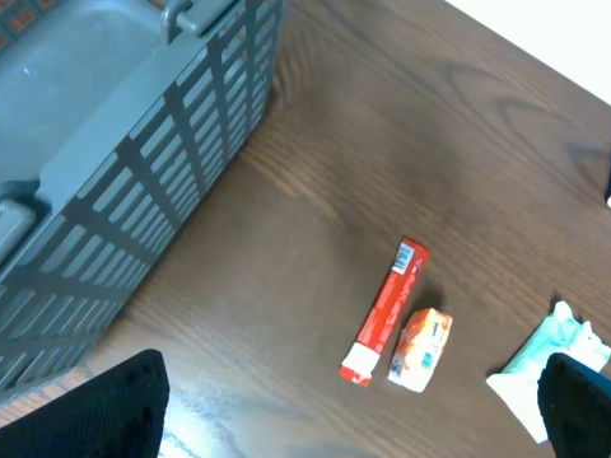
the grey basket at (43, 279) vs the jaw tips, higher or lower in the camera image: higher
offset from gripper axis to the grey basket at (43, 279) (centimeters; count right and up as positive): [-16, -4]
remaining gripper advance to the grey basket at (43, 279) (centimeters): 10
